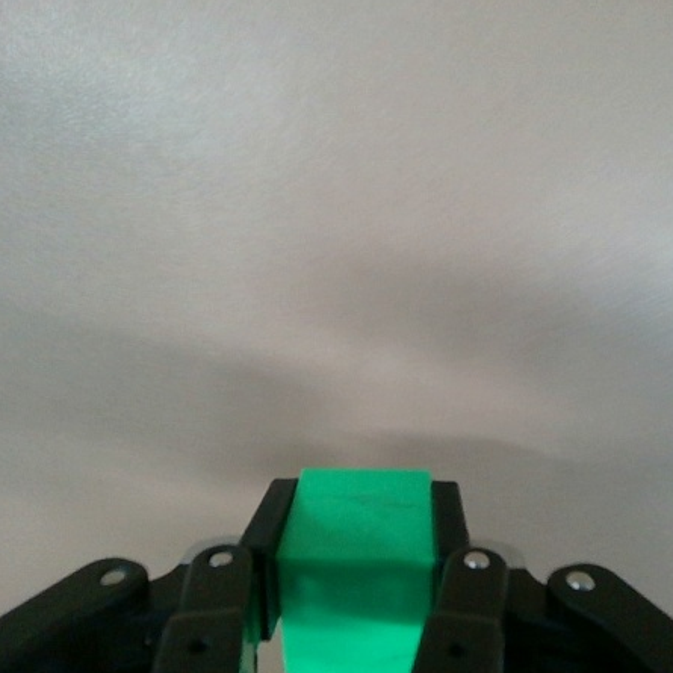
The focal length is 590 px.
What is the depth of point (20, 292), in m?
0.194
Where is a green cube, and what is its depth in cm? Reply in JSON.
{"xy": [359, 555], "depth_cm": 12.1}
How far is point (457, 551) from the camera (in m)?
0.121
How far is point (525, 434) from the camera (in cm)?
20.1
